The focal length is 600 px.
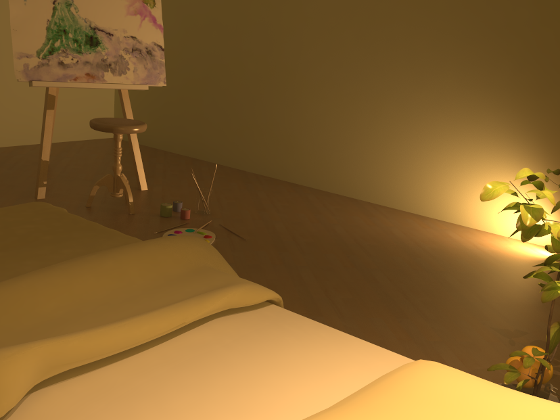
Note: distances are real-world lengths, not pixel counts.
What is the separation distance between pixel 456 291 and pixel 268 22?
2.86m

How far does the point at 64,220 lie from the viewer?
212cm

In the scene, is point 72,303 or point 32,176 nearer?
point 72,303

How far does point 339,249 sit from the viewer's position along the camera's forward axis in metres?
3.48

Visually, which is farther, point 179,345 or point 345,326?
point 345,326

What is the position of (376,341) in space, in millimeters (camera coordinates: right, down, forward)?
(384, 527, 2407)

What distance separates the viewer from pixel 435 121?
4.26m

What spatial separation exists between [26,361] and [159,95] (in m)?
4.90

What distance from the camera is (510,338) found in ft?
8.44

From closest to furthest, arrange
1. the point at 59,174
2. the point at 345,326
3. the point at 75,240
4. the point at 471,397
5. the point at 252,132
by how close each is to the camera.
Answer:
the point at 471,397 < the point at 75,240 < the point at 345,326 < the point at 59,174 < the point at 252,132

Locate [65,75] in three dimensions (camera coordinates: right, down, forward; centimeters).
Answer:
(-137, -86, 381)

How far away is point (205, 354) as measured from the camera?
4.62 ft

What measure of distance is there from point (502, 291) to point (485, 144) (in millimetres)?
1321

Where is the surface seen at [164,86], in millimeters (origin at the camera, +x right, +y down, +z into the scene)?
(-1101, -1175, 5699)

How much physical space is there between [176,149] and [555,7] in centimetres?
340

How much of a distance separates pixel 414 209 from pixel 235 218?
1412 millimetres

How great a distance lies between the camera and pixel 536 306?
9.72 ft

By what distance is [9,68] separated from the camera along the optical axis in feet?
16.8

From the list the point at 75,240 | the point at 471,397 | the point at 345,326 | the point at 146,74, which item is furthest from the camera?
the point at 146,74

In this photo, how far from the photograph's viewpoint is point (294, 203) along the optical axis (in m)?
4.39

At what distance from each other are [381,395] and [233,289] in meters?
0.65

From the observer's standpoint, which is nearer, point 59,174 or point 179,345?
point 179,345

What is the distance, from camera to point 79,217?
85.4 inches
